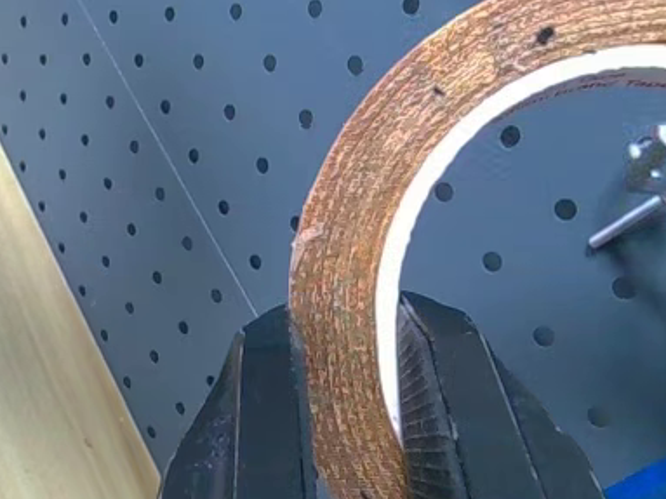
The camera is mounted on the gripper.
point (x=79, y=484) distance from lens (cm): 26
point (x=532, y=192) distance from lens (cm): 17
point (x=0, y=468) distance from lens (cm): 24
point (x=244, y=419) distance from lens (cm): 7
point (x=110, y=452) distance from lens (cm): 27
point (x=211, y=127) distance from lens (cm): 23
